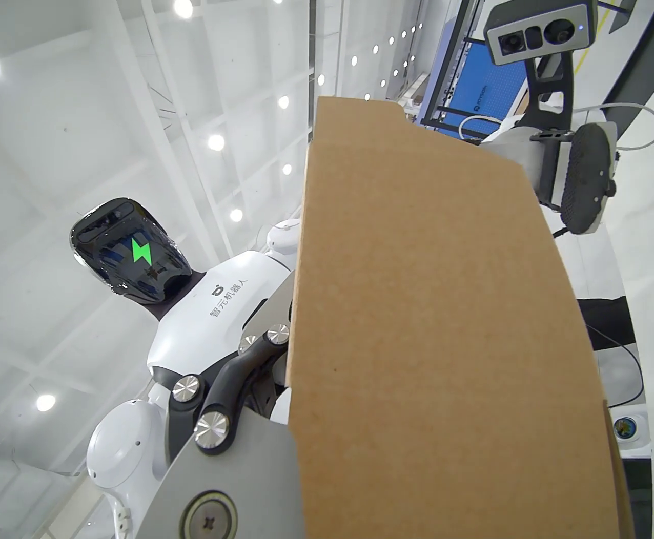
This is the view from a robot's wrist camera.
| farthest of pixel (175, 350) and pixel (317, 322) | Pixel (175, 350) |
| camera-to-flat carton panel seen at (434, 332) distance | 6 centimetres |
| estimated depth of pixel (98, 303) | 337 centimetres |
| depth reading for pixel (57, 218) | 268 centimetres |
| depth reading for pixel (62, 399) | 330 centimetres |
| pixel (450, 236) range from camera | 8 centimetres |
